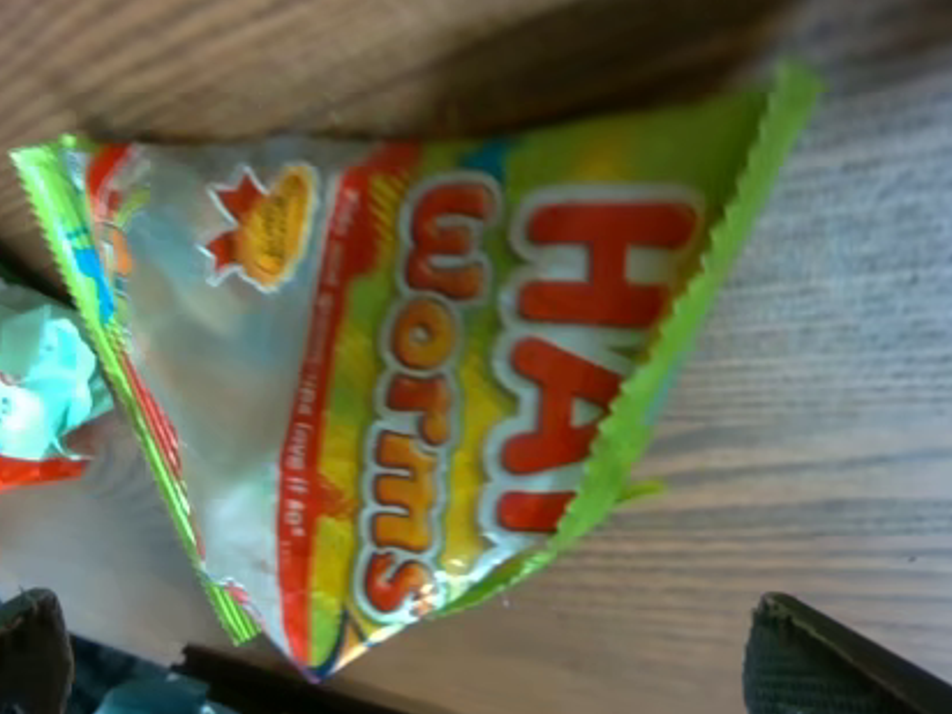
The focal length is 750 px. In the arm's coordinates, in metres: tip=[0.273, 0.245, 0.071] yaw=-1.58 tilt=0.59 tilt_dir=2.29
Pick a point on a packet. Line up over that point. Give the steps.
Packet: at (391, 315)
Where the gripper would land: (466, 508)
Offset right in the picture ≈ -0.022 m
Offset up in the picture ≈ 0.012 m
Picture right, in the arm's axes = (cos(yaw), sin(yaw)) = (cos(-1.58), sin(-1.58)) = (-0.009, -1.000)
Picture up, in the arm's axes = (-sin(yaw), cos(yaw)) = (1.000, -0.009)
Move = offset right * picture right + offset up * picture up = -0.022 * (-0.009, -1.000) + 0.012 * (1.000, -0.009) = (0.012, 0.022) m
New position = tip + move = (0.273, 0.245) + (0.012, 0.022) = (0.285, 0.267) m
Length of the move = sqrt(0.012^2 + 0.022^2) = 0.025 m
Lined up to begin with (within 0.02 m)? 0.025 >= 0.02, so no
